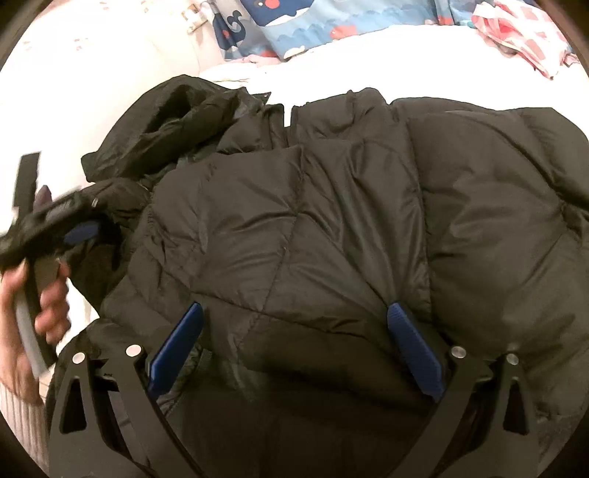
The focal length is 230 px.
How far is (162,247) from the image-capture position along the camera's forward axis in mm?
219

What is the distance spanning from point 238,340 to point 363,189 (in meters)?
0.134

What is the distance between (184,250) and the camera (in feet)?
0.668

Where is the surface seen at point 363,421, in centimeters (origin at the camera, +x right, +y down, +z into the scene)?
(3.3, 8.6, 7.6)

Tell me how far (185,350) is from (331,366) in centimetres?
7.3

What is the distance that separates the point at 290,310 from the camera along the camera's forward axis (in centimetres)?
13.0

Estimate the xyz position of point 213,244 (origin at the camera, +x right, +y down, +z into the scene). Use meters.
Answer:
(-0.071, 0.005, 0.189)

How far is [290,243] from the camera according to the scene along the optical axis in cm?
16.0

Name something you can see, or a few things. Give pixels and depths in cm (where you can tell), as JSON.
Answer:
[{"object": "large dark puffer jacket", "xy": [330, 228], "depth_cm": 15.4}, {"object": "red-and-white cloth", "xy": [522, 41]}]

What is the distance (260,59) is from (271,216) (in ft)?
2.820

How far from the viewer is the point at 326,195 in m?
0.169

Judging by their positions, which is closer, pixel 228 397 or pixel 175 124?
pixel 228 397

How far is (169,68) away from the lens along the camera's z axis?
2.656ft

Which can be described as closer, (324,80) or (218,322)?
(218,322)

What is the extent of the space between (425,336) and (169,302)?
190mm

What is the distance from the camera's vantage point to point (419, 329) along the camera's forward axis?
0.083 meters

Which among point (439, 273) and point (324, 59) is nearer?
point (439, 273)

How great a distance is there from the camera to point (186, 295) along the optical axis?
0.560ft
